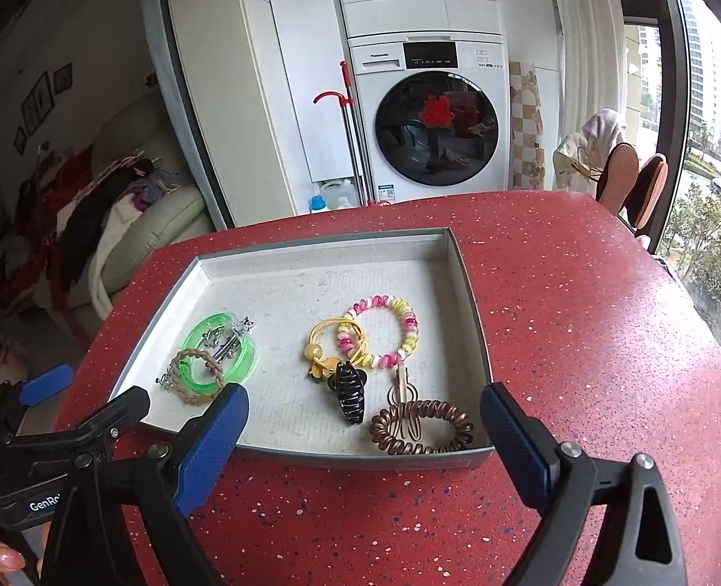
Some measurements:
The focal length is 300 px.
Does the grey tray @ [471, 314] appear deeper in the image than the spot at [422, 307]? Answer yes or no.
no

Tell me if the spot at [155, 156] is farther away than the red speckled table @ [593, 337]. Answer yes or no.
yes

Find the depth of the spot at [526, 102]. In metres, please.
roughly 0.941 metres

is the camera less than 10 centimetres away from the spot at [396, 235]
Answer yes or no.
no

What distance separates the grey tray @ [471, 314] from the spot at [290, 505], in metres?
roughly 0.177 metres

